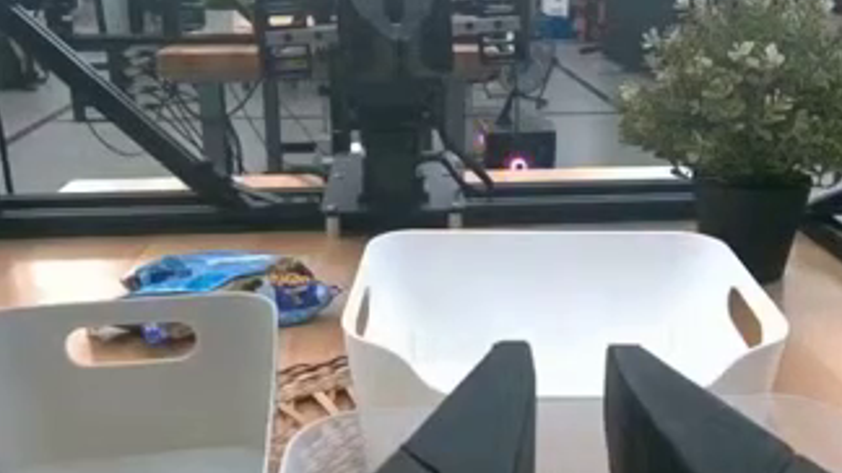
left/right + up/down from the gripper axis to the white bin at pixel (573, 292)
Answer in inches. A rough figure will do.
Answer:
right 1, down 5
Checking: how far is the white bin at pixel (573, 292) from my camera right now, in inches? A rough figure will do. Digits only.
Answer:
18
